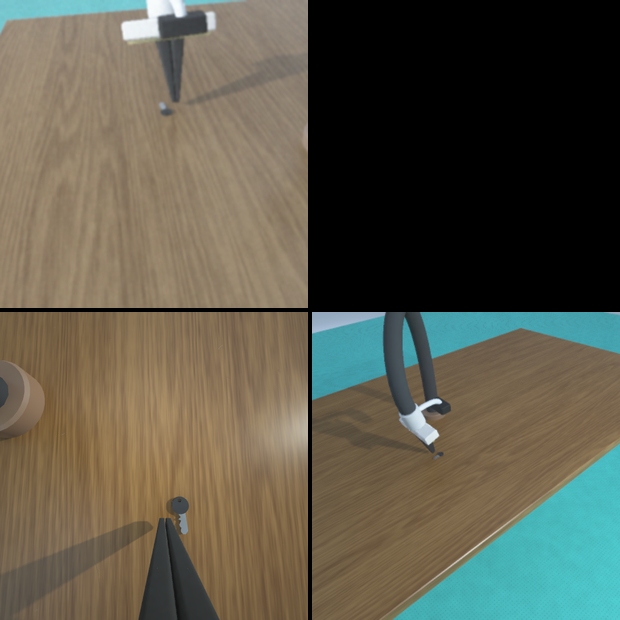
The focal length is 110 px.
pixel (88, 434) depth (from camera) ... 0.14 m
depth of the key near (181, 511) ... 0.13 m
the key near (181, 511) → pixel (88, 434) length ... 0.14 m
